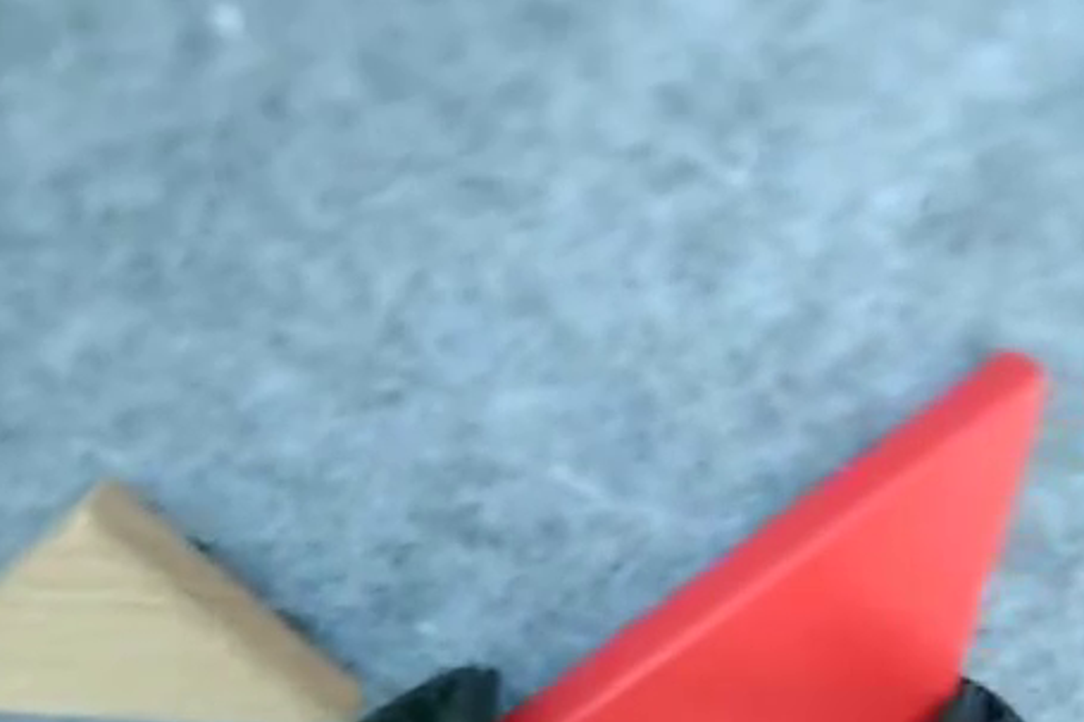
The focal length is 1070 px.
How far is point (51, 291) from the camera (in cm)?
9.5
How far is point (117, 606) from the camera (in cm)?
9.9
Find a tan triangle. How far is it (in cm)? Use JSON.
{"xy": [115, 625], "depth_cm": 10.0}
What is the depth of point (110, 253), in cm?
9.4
